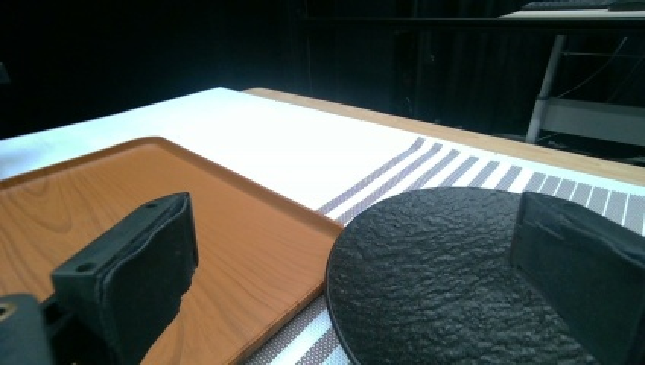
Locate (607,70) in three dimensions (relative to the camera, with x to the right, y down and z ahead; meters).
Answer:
(1.155, -0.451, 1.327)

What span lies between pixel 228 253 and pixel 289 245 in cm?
4.8

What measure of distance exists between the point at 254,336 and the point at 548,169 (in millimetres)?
336

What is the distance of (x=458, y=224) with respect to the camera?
0.26 metres

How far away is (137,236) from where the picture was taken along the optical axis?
6.7 cm

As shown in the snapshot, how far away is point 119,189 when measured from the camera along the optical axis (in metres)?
0.36

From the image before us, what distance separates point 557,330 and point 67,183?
47.1 cm

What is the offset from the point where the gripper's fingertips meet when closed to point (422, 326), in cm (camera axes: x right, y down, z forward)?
(4.7, 7.4, 7.2)

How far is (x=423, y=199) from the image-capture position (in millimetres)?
275

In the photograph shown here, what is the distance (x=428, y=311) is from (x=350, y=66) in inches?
64.83

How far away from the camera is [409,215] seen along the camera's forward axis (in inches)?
10.41

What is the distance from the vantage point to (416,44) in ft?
5.46

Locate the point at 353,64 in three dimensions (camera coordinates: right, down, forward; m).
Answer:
(0.162, -0.602, 1.689)

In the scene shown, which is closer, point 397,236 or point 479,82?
point 397,236

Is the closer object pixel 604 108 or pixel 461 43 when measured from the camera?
pixel 604 108

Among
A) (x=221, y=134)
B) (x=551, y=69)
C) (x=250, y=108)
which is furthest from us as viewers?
(x=551, y=69)

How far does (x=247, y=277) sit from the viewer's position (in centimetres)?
23.6

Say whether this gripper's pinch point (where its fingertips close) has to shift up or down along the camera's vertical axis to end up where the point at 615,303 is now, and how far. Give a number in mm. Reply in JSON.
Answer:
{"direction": "down", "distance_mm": 17}

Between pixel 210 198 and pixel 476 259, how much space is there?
0.804 ft

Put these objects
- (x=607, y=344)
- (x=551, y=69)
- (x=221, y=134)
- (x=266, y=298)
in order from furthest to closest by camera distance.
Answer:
(x=551, y=69), (x=221, y=134), (x=266, y=298), (x=607, y=344)

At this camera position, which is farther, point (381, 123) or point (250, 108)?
point (250, 108)

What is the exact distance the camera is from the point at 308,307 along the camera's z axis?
213 millimetres

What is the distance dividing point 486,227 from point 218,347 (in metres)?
0.21

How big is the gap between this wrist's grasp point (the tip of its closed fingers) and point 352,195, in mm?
213

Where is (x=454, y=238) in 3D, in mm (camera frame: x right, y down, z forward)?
(99, 42, 247)

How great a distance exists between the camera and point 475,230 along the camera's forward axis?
0.829 feet

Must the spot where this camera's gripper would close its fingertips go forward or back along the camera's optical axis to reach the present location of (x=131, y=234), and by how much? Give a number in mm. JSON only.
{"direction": "back", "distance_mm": 45}
